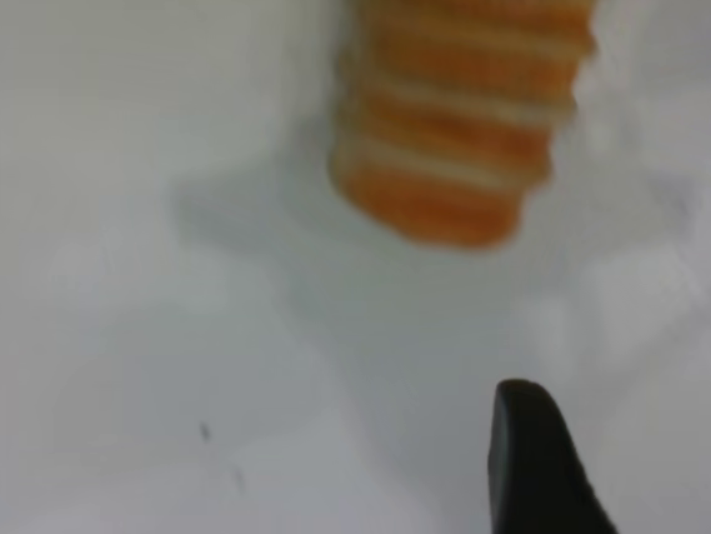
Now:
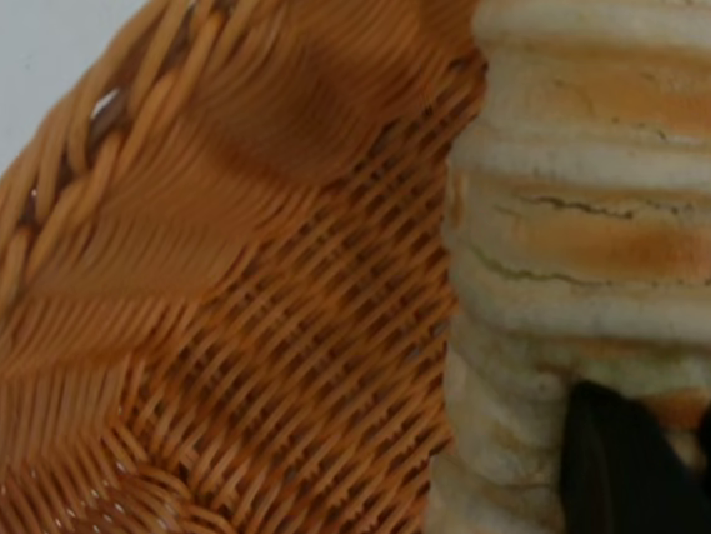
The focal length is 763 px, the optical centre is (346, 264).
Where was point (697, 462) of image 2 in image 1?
on the gripper
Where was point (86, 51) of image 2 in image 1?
out of view
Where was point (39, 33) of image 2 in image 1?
out of view
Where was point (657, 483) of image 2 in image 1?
on the gripper
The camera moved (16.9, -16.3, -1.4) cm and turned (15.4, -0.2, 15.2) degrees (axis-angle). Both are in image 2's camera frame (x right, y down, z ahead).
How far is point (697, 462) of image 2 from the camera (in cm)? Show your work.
Same point in image 1: it moves with the camera, so can't triangulate
Depth ≈ 10.1 cm
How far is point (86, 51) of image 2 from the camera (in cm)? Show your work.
Same point in image 1: out of view, so can't triangulate
Depth ≈ 22.9 cm
